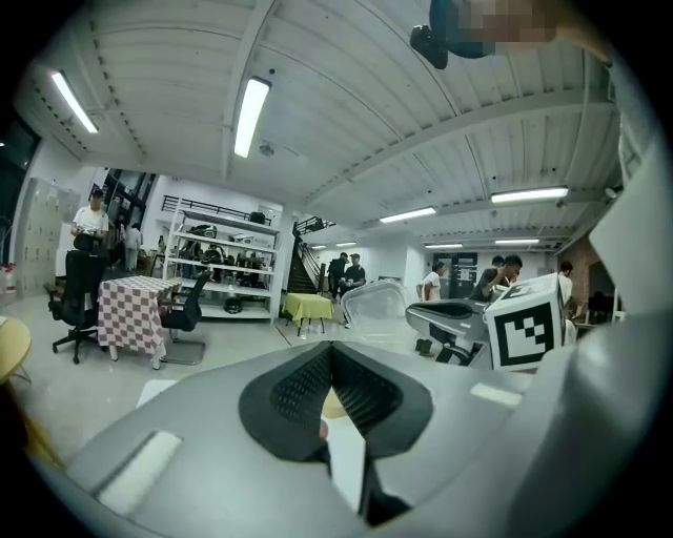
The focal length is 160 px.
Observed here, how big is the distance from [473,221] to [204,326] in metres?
6.24

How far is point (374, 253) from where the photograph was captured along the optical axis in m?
5.76

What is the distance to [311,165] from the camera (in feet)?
8.10

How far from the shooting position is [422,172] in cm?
219.1

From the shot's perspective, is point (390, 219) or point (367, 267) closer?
point (390, 219)

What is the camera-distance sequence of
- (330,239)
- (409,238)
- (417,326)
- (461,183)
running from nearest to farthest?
(417,326) < (461,183) < (409,238) < (330,239)

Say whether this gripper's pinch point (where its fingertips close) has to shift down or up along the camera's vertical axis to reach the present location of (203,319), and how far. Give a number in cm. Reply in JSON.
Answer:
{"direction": "down", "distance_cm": 89.1}

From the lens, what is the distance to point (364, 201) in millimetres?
3547

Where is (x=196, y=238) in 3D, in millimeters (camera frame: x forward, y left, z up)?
(2140, 2301, 486)

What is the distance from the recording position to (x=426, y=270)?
212.77 inches

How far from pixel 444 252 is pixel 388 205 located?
3.53m

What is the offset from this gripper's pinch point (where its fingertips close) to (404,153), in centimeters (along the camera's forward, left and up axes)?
(157.2, -89.2, 150.5)

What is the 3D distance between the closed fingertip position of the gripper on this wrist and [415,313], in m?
0.14

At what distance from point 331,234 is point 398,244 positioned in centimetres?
251.2

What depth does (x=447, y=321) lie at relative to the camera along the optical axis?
160 millimetres

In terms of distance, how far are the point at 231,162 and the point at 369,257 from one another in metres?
5.08

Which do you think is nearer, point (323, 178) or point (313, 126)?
point (313, 126)

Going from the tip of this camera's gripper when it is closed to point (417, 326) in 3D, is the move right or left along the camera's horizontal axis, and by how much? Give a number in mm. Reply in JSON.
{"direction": "right", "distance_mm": 106}

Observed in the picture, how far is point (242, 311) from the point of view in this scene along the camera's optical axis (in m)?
2.78

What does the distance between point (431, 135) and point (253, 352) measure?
3456 mm

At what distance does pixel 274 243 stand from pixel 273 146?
6.581 ft

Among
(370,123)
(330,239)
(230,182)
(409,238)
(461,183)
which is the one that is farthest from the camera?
(330,239)

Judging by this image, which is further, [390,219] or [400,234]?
[400,234]

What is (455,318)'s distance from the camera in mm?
157

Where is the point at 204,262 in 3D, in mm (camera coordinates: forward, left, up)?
(2263, 2199, 83)

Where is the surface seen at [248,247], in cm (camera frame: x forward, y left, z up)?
(268.9, 155.8, 35.9)

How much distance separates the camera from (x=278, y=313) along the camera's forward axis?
3.29 m
